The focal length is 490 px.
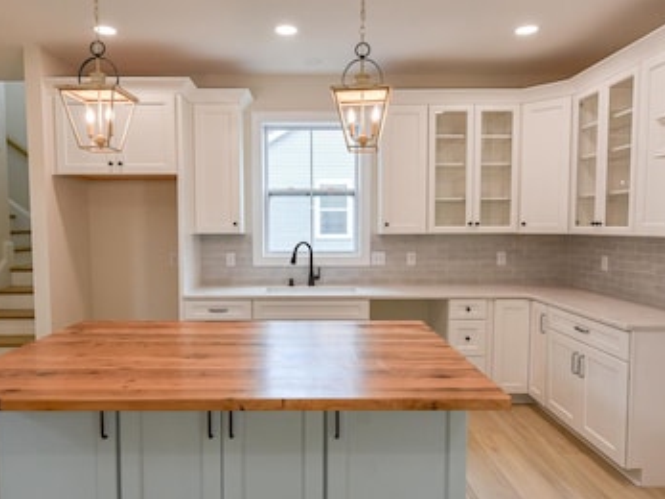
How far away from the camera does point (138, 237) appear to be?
4.37m

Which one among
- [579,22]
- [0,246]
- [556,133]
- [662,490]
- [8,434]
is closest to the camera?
[8,434]

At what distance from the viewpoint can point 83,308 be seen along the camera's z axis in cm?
422

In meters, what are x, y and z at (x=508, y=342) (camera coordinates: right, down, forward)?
(1.36, 0.73, 3.89)

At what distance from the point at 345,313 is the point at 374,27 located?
6.79 ft

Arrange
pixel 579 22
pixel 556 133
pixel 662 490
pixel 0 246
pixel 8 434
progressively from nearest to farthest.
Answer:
pixel 8 434
pixel 662 490
pixel 579 22
pixel 556 133
pixel 0 246

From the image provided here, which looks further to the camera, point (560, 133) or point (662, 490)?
point (560, 133)

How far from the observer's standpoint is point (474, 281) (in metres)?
4.50

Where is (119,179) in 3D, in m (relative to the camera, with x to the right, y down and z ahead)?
(-1.89, -0.62, 4.27)

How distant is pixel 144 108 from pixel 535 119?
311cm

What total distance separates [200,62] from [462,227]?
257 centimetres

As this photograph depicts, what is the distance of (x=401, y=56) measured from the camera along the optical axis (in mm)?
3929

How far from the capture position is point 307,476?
190cm

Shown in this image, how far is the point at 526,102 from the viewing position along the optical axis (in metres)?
4.13

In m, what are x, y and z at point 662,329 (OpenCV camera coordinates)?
(1.80, 0.44, 2.78)

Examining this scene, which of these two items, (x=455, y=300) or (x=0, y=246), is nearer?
(x=455, y=300)

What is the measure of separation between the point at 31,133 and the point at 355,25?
8.27 ft

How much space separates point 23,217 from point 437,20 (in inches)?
212

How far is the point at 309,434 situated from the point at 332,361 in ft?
0.95

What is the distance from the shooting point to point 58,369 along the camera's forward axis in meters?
1.83

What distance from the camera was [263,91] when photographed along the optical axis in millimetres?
4365

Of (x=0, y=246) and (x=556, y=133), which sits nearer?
(x=556, y=133)

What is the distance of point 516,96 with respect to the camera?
13.6 feet
